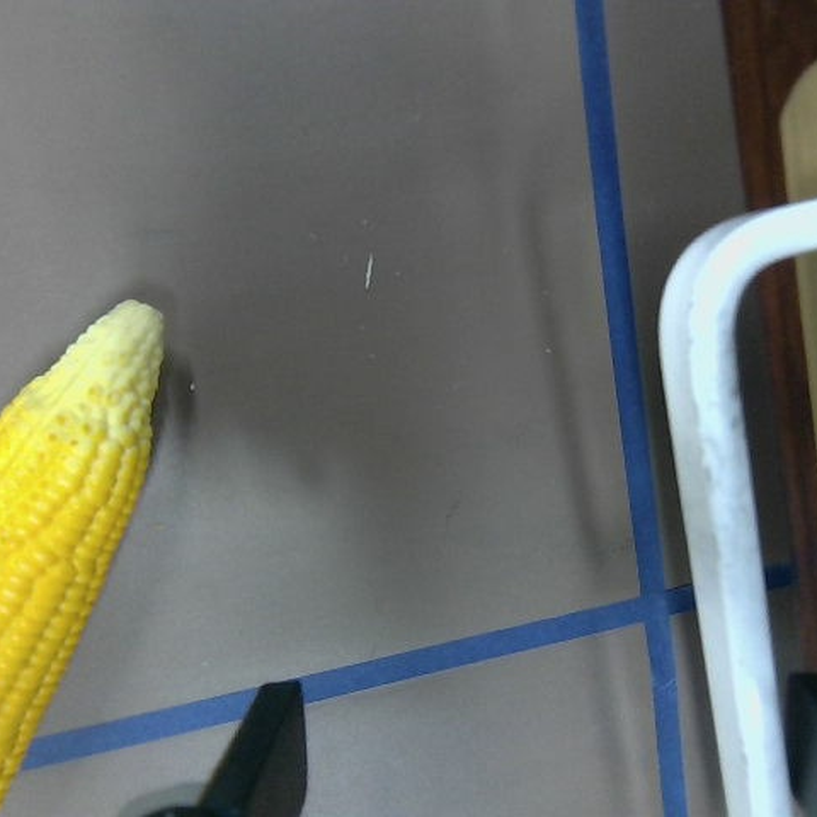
side-to-side offset of the pale metal handle at (720, 511) from fingertips
[cm] Reply in plain English.
Answer: 2.6 cm right or so.
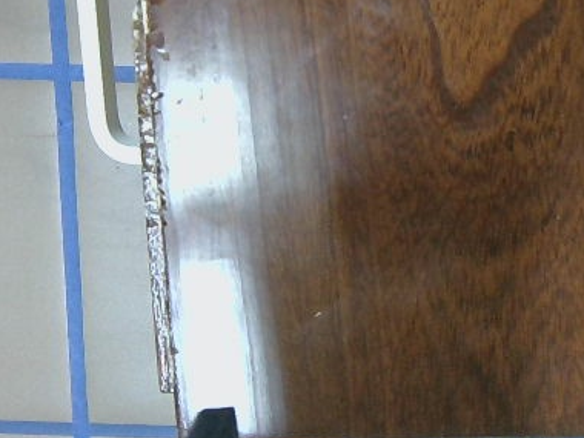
side-to-side offset of the white handle at (92, 36) from fingertips
[cm] Reply in plain English.
Answer: 13.1 cm left or so.
